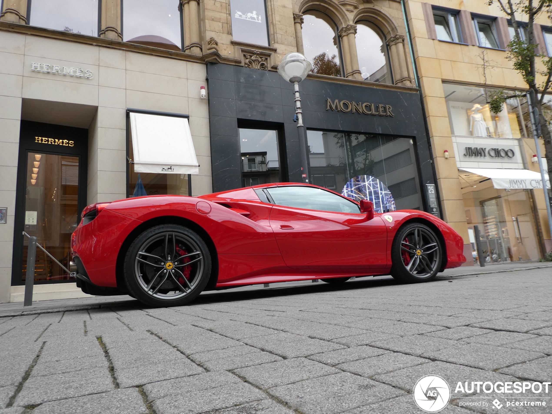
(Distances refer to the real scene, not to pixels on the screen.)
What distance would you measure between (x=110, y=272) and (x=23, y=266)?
6.79 metres

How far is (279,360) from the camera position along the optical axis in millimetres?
1274

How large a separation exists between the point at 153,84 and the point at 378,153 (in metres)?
7.14

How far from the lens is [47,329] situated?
237 centimetres

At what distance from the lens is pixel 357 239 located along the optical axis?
4.33 m

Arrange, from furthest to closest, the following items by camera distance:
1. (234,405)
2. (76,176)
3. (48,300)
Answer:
(76,176), (48,300), (234,405)

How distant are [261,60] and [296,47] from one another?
1575mm

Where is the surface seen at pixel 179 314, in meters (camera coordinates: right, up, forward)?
(-0.68, -0.76, 2.75)

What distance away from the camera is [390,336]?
1.54 metres

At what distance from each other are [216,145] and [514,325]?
903cm

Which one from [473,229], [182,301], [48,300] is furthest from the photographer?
[473,229]

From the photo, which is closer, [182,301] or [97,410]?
[97,410]

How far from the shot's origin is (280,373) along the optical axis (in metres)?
1.13

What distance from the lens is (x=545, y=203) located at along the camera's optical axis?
14.4 meters

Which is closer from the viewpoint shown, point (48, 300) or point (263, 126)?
point (48, 300)

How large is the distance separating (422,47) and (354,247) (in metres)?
12.3

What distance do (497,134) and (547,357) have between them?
1574 centimetres

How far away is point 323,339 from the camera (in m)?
1.56

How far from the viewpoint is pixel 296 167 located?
35.8 feet

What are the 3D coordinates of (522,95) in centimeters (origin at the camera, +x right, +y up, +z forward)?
(771, 347, 1205)

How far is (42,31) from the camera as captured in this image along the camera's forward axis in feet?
29.1

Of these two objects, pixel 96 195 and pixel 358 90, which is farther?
pixel 358 90

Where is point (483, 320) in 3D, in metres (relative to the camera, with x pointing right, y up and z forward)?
(0.93, -0.51, 1.73)
